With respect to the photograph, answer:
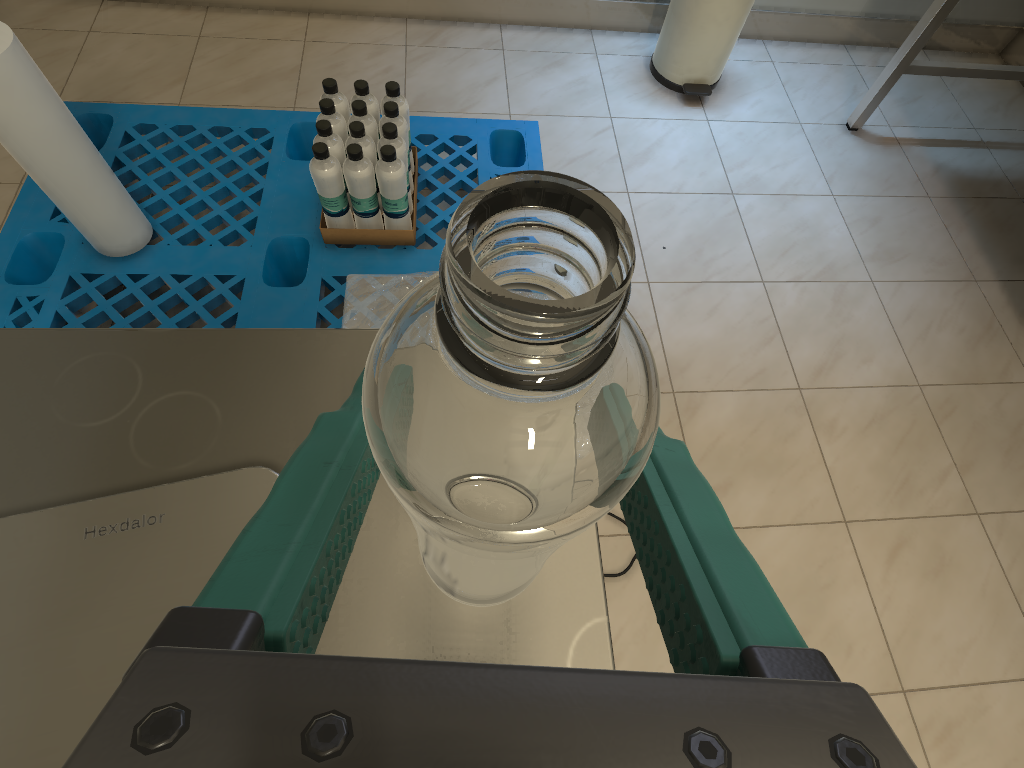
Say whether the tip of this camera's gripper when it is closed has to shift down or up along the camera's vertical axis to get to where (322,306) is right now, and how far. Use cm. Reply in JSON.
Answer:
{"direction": "up", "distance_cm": 16.7}

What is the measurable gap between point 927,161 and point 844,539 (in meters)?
1.401

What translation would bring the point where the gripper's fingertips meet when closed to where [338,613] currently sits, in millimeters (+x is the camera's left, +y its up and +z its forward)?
(95, -127, 133)

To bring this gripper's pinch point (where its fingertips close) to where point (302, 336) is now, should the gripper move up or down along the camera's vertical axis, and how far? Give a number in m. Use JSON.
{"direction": "up", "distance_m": 0.036}

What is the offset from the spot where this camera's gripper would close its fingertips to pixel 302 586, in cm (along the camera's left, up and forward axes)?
(2.8, -2.8, -8.8)

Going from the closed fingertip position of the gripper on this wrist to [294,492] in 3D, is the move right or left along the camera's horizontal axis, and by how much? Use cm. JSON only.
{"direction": "left", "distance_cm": 3.7}

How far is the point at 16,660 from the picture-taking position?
0.263 meters

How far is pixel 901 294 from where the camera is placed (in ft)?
4.947

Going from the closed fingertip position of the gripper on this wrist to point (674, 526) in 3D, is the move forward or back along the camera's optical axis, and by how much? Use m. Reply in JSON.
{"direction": "back", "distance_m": 0.067}

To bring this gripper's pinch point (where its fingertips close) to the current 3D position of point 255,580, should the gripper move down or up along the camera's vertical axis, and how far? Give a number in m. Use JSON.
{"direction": "down", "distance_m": 0.027}

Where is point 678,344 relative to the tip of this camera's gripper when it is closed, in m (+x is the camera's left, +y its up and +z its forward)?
(-0.429, 0.103, 1.197)

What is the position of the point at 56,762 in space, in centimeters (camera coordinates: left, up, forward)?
(21.1, -17.5, 24.7)

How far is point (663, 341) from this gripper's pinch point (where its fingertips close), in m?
1.264

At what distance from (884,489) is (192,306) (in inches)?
62.32

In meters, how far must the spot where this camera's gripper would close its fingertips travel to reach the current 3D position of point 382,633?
0.201

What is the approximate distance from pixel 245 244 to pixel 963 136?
91.71 inches

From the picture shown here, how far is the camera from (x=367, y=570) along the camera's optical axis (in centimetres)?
31.3

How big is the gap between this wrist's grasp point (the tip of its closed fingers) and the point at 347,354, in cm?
23.6

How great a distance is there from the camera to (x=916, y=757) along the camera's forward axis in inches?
39.37

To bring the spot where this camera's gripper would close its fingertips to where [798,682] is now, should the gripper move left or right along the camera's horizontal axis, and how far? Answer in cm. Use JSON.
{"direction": "right", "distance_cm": 3.6}
